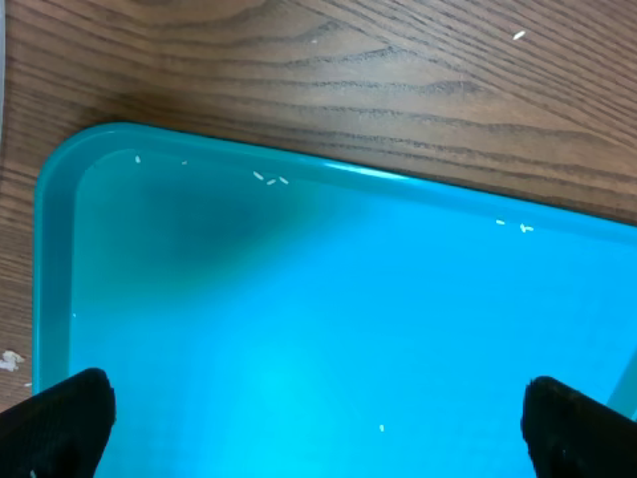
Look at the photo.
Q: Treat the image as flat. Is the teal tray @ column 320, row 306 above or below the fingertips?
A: In the image, the teal tray @ column 320, row 306 is above the fingertips.
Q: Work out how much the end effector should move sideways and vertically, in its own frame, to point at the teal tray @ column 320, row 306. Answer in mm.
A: Move the gripper 1 millimeter to the right and 84 millimeters down.
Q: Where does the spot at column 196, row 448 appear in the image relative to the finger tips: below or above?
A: In the image, the spot at column 196, row 448 is below the finger tips.
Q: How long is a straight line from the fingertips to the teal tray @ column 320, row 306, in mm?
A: 175 millimeters from the fingertips.
